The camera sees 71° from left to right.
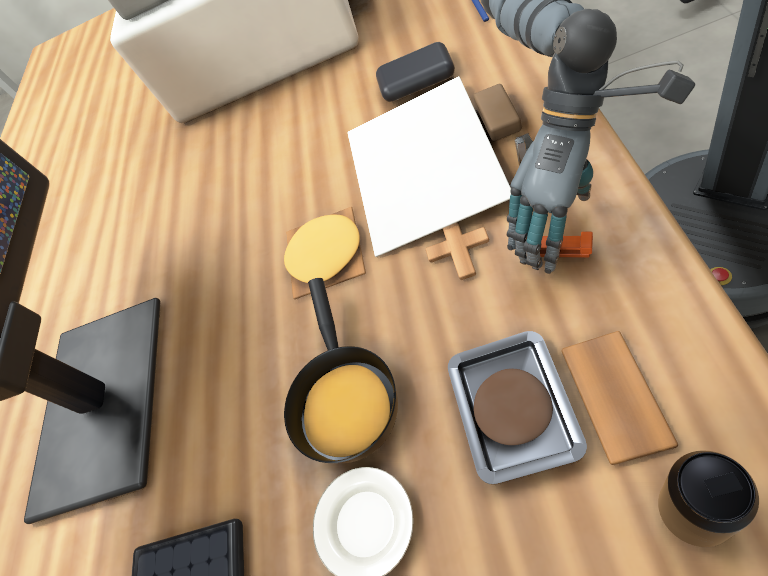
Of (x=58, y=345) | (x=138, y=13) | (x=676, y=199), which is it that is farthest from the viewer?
(x=676, y=199)

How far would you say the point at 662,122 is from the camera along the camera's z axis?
1.731m

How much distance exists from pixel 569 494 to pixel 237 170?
80.4cm

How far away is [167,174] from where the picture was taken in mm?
1102

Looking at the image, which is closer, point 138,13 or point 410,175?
point 410,175

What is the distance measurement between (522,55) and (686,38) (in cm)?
134.2

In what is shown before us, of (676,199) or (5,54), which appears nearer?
(676,199)

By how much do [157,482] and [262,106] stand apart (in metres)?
0.753

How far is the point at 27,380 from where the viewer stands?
67.8 cm

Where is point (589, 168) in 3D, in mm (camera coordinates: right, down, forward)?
(236, -137, 615)

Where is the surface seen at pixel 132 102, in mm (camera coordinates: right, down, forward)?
(-616, -454, 1310)

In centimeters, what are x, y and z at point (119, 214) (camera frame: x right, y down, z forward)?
(-53.7, -14.9, 108.5)

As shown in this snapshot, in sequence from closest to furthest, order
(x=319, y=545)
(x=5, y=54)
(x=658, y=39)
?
(x=319, y=545) → (x=658, y=39) → (x=5, y=54)

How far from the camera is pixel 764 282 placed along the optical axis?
3.793 feet

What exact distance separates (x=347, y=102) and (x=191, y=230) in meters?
0.381

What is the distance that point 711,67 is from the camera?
70.10 inches

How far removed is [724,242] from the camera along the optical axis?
4.032ft

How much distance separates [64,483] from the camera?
76.2 cm

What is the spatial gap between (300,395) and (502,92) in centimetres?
56.9

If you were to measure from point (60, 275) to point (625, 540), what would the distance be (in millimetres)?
1048

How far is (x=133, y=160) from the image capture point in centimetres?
117.2

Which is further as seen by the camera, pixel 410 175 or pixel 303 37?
pixel 303 37

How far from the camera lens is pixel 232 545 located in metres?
0.630
